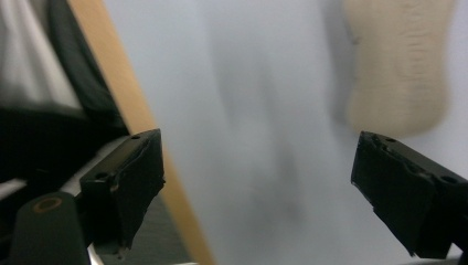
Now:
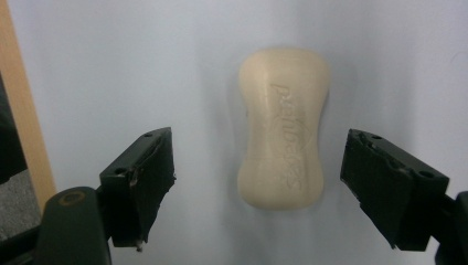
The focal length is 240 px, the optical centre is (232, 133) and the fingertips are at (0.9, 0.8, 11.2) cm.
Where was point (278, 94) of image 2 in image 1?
[403, 6]
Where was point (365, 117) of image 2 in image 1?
out of view
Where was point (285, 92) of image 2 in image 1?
[412, 3]
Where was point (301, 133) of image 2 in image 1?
[434, 47]
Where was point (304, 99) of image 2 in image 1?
[436, 7]
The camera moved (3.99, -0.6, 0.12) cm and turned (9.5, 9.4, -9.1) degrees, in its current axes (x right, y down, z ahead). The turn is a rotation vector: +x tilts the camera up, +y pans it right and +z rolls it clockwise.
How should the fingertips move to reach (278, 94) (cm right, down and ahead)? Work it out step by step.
Match in image 1: (403, 6)
Lens distortion: small
Corrected for the turn = (403, 6) rotated by (-9.5, -9.4, 9.1) degrees = (354, 83)
Shift in x = 354 - 278 = 76 px
Pixels from centre = 354 - 232 = 122 px
Depth = (focal length * move right - pixels from centre * move ahead) / shift = (240 * 3.99 - 122 * 0.12) / 76 = (957.6 - 14.64) / 76 = 942.96 / 76 = 12.4 cm
Right of the camera = (x - centre x) * depth / focal length = (278 - 232) * 12.4 / 240 = 2.4 cm
Down from the camera = (y - centre y) * depth / focal length = (94 - 133) * 12.4 / 240 = -2.0 cm
From the fingertips = (right, down, depth) - fingertips = (2.4, -2.0, 12.4) - (0.9, 0.8, 11.2) = (1.5, -2.8, 1.2) cm
If I closed now, would that point be between the fingertips? no
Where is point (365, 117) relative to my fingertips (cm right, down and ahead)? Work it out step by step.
Match in image 1: out of view, so can't triangulate
Depth by eye ~ 15.9 cm
Right of the camera = (x - centre x) * depth / focal length = (365 - 232) * 15.9 / 240 = 8.8 cm
Down from the camera = (y - centre y) * depth / focal length = (117 - 133) * 15.9 / 240 = -1.1 cm
From the fingertips = (right, down, depth) - fingertips = (8.8, -1.1, 15.9) - (0.9, 0.8, 11.2) = (7.9, -1.9, 4.7) cm
If I closed now, would that point be between the fingertips? no
